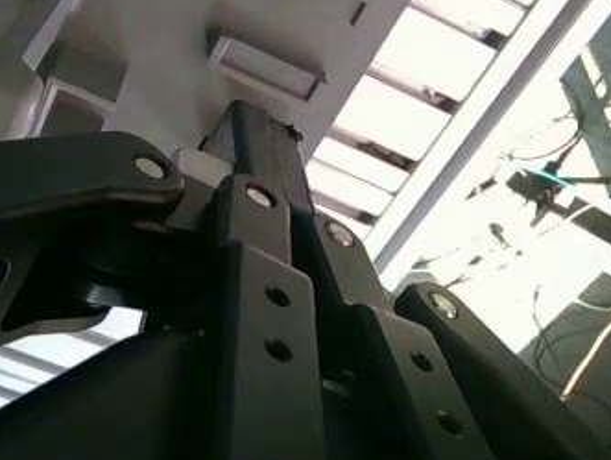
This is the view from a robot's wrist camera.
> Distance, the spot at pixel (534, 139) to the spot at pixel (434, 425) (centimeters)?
135.5
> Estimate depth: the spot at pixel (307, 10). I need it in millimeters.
341
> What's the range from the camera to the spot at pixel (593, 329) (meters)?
1.634
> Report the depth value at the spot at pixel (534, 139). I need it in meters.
1.373
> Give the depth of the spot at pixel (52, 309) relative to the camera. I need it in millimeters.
107
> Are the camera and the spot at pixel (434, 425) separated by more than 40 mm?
Yes
